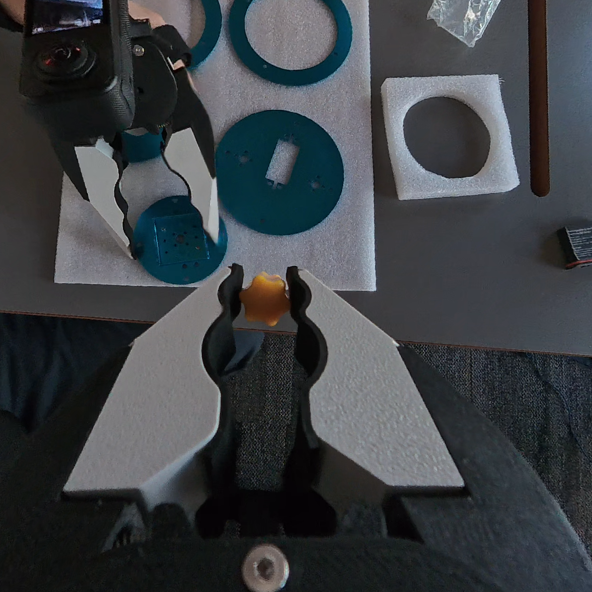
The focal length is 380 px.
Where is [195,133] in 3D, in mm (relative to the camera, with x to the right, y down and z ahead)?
(-69, -111, 259)

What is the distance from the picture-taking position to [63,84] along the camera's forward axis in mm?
149

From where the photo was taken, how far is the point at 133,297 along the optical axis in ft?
1.061

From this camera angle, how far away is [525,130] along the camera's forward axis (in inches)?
16.04

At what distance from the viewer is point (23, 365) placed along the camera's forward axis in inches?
16.34

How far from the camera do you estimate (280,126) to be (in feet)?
1.188

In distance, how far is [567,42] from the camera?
0.429 m

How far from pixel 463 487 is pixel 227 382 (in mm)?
998

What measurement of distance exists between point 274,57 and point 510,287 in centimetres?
31.6

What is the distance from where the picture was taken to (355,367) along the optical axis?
0.292 feet

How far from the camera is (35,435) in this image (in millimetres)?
69

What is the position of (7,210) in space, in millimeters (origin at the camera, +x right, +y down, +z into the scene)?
(-252, -74, 317)

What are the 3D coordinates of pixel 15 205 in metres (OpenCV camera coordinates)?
(-0.246, -0.079, 0.319)

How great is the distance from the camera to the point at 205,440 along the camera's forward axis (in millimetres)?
70

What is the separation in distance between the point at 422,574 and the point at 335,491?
23mm
